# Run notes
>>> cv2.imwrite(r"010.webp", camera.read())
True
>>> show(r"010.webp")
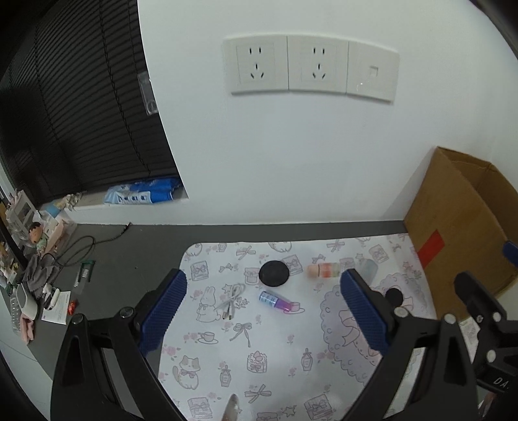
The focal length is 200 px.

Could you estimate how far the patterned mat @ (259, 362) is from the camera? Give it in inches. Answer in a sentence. By my estimate, the patterned mat @ (259, 362) is 9.7 inches from the camera.
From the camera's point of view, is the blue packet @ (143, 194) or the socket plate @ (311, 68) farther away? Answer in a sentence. Between the socket plate @ (311, 68) and the blue packet @ (143, 194), the object deeper in the scene is the blue packet.
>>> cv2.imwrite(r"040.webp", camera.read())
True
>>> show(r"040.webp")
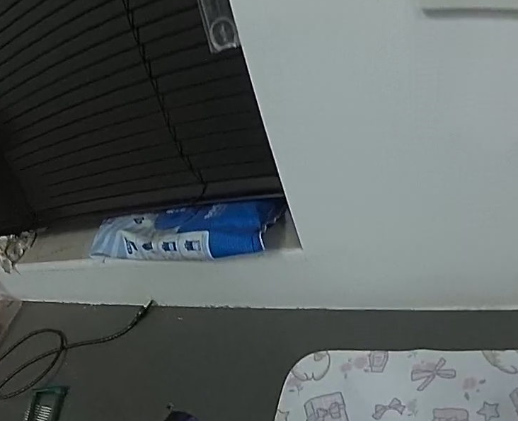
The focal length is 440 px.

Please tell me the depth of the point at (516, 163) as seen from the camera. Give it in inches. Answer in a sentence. Relative to the camera, the point at (516, 163) sits at a depth of 10.8 inches.
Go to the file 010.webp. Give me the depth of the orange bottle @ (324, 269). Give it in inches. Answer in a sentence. The camera is separated from the orange bottle @ (324, 269) by 13.0 inches.
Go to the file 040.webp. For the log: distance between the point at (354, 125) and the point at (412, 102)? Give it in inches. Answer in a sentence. distance from the point at (354, 125) to the point at (412, 102) is roughly 1.8 inches
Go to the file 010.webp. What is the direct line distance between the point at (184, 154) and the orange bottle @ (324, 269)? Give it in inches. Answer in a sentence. The actual distance between the point at (184, 154) and the orange bottle @ (324, 269) is close to 12.6 inches.
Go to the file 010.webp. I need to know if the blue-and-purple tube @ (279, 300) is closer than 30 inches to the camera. Yes
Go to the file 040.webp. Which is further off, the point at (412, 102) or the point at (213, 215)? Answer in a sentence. Of the point at (412, 102) and the point at (213, 215), the one sitting further away is the point at (213, 215).
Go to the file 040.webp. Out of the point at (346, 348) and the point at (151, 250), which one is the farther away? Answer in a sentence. Seen from the camera, of the point at (346, 348) and the point at (151, 250) the further one is the point at (151, 250).
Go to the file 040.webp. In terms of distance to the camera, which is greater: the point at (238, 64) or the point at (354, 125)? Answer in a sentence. Checking the point at (238, 64) against the point at (354, 125), the farther from the camera turns out to be the point at (238, 64).
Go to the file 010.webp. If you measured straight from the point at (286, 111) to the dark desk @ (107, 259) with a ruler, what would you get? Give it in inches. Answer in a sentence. The real-world distance between the point at (286, 111) and the dark desk @ (107, 259) is approximately 21.2 inches.
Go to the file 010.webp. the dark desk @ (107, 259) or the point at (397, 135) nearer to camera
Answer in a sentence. The nearer to the camera, of the dark desk @ (107, 259) and the point at (397, 135), is the point at (397, 135).
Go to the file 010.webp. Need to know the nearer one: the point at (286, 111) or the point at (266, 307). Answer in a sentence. For the point at (286, 111) versus the point at (266, 307), closer to the camera is the point at (286, 111).
